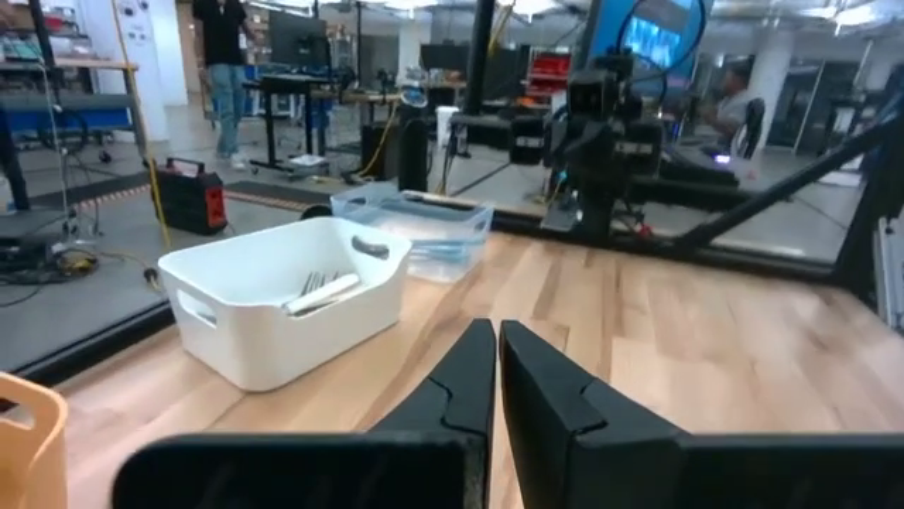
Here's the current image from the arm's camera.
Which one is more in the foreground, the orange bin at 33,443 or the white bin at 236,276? The orange bin is nearer the lens.
